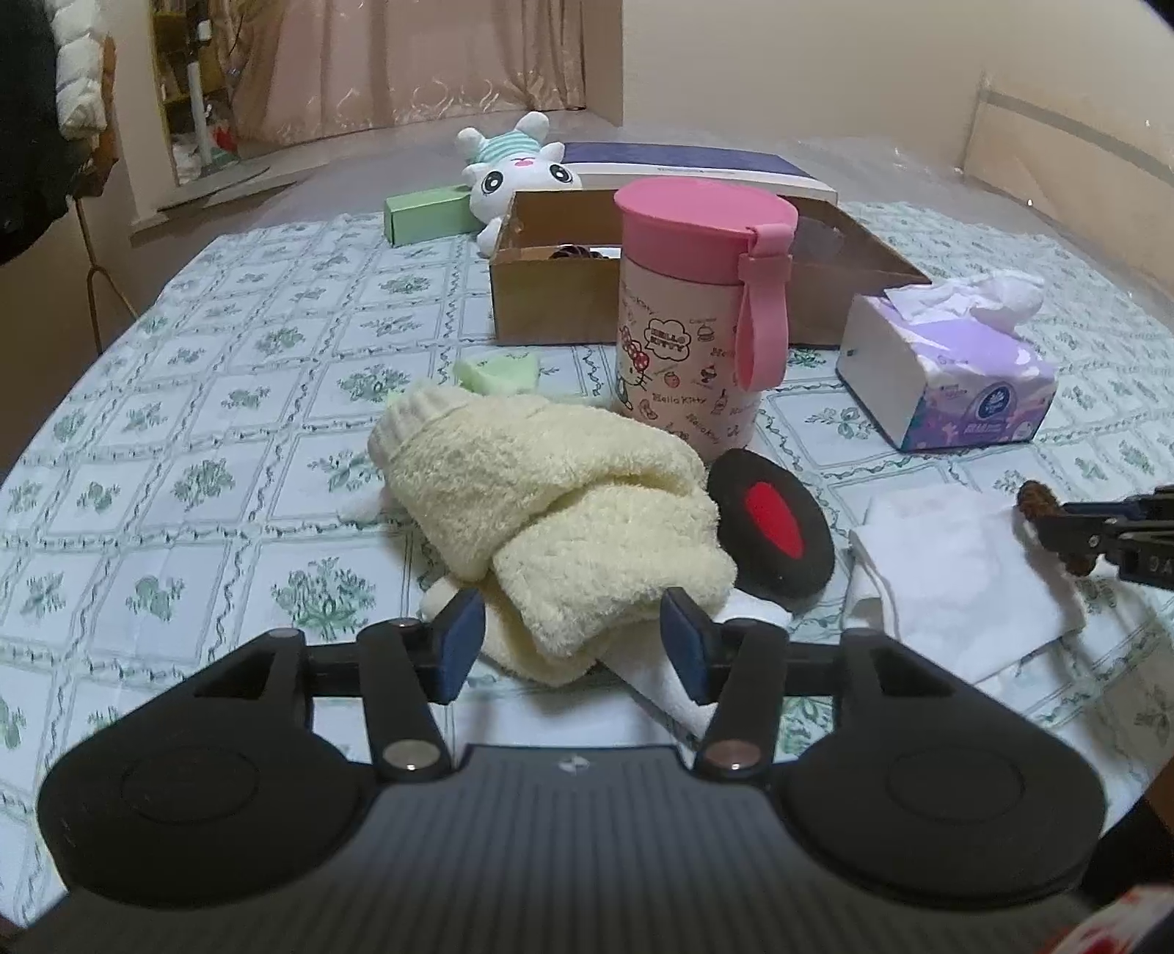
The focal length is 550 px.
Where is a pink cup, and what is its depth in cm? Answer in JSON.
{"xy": [706, 249], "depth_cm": 21.9}
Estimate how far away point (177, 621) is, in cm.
20.8
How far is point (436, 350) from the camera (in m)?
0.382
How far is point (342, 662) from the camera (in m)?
0.089
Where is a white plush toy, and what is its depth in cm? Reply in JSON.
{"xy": [507, 164], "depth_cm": 52.3}
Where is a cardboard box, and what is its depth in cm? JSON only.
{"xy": [434, 213], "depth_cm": 56.7}
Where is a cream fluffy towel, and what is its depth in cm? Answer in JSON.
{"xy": [588, 511], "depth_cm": 18.4}
